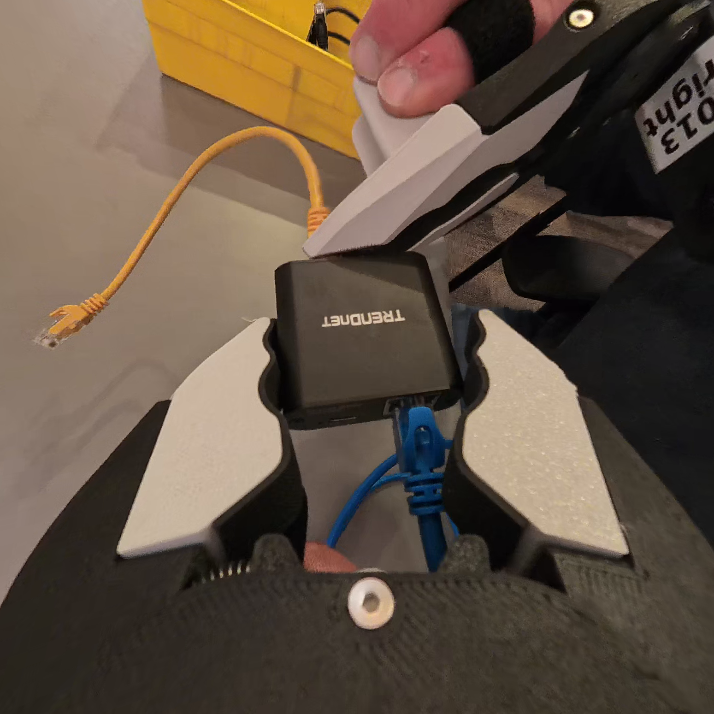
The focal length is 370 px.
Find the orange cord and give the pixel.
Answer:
(160, 220)

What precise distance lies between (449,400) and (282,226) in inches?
12.56

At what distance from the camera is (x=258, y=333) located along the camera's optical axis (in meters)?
0.11

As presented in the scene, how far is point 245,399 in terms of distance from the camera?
3.52 inches

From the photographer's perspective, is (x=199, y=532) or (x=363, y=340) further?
(x=363, y=340)

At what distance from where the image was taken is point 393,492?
32.5 centimetres

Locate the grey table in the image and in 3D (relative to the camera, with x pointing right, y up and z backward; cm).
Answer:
[26, 142], at (-27.3, 17.8, -31.5)

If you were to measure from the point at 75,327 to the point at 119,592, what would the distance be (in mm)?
217

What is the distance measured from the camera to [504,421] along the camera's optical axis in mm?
81

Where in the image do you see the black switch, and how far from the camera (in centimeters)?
[361,333], 10.9 centimeters

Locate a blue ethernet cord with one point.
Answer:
[421,454]

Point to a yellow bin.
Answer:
(217, 61)

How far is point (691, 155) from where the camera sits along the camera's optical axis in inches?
5.46

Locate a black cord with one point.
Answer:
(321,22)

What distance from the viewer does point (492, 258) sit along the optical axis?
841 millimetres

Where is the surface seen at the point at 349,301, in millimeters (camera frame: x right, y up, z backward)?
(-2, 17, -114)

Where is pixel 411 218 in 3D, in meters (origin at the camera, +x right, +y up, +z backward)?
(0.018, 0.047, -0.122)

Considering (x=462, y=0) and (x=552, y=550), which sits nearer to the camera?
(x=552, y=550)

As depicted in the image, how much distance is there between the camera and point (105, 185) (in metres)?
0.33

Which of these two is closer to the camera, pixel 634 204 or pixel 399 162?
pixel 399 162

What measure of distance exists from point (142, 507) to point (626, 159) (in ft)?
1.41

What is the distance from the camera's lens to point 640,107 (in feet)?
0.51

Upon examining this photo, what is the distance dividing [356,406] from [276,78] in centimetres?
39.5
